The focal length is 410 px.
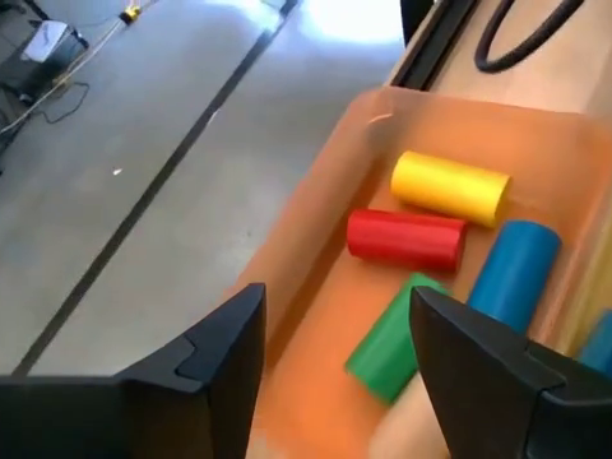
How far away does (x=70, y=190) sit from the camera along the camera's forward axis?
1.833 meters

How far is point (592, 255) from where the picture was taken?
0.155m

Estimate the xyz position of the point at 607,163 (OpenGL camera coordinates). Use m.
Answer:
(0.125, 0.027, -0.175)

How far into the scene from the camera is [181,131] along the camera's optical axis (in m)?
1.756

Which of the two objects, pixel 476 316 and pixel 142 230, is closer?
pixel 476 316

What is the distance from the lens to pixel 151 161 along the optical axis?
1729 mm

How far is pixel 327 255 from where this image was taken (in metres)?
0.255

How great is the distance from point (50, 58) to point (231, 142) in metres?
1.487

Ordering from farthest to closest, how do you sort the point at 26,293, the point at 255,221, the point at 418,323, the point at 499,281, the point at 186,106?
1. the point at 186,106
2. the point at 26,293
3. the point at 255,221
4. the point at 499,281
5. the point at 418,323

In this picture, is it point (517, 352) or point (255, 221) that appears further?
point (255, 221)

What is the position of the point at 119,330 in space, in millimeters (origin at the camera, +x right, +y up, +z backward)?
(-627, -340, -1353)

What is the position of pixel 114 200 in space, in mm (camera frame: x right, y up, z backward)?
(-801, 119, -1690)

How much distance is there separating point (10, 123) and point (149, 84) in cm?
93.9

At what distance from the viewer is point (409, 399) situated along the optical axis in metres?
0.185

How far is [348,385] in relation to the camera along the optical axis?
0.729 feet

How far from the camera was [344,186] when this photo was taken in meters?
0.250

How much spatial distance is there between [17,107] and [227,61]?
1371 mm

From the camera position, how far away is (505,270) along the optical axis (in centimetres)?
19.8

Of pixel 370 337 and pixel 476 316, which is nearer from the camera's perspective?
pixel 476 316

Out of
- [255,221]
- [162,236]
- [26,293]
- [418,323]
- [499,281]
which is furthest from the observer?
[26,293]

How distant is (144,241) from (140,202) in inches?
8.09

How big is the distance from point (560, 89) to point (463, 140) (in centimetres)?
9.9

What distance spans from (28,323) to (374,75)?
1606 mm
